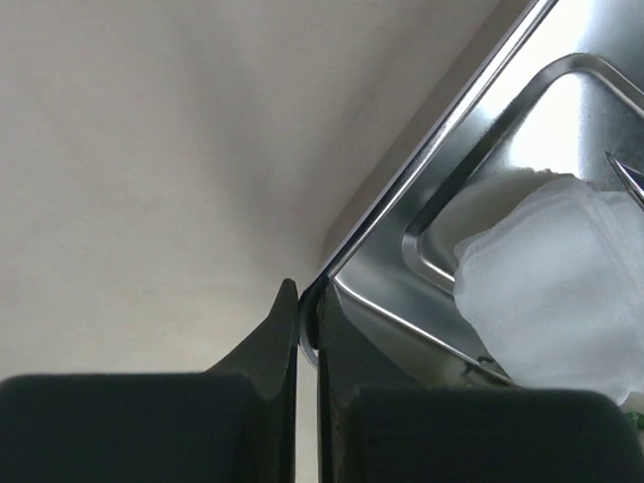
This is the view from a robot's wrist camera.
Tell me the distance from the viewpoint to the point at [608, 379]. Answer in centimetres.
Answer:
16.1
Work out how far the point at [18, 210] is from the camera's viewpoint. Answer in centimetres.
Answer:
16.7
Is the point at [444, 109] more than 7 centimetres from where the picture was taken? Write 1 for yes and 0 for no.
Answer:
1
